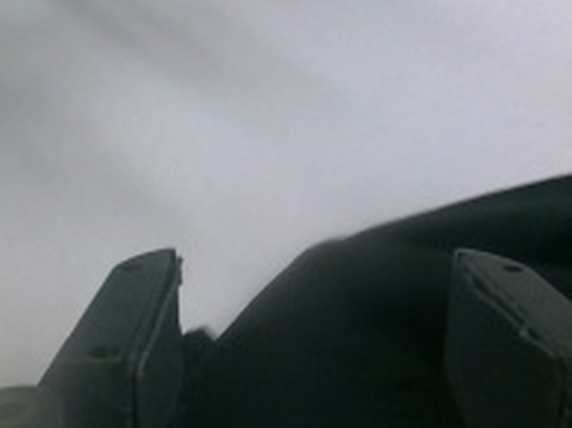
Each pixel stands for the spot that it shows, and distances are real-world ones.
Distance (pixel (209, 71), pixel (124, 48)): 3.9 cm
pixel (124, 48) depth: 26.7 cm
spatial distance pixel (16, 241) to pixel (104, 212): 2.9 cm
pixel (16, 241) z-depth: 19.8 cm
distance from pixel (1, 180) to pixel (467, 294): 17.5 cm
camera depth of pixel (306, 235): 20.6 cm
